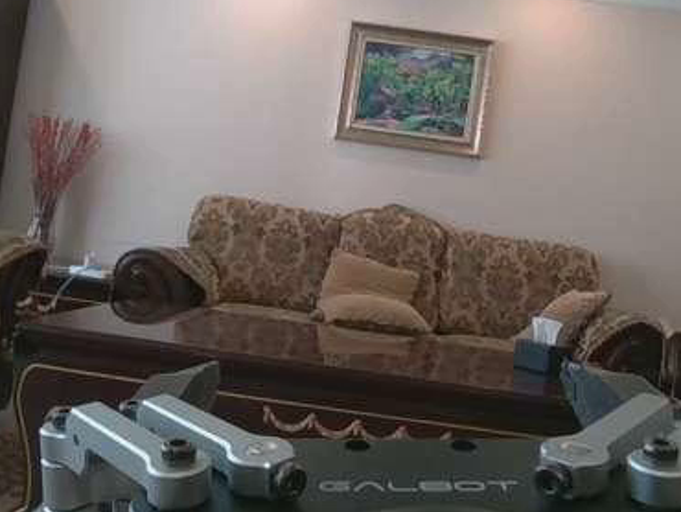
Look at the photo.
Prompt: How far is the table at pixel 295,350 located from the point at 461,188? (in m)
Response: 2.22 metres.

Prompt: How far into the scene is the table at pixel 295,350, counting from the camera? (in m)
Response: 1.88 metres.

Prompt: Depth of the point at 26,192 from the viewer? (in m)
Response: 3.99 metres.

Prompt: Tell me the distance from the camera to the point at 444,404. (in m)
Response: 1.75 metres.

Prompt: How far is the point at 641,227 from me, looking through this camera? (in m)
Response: 3.82 metres.

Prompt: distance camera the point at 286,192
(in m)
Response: 3.93 metres.

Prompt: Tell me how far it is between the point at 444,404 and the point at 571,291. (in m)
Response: 1.98 metres.

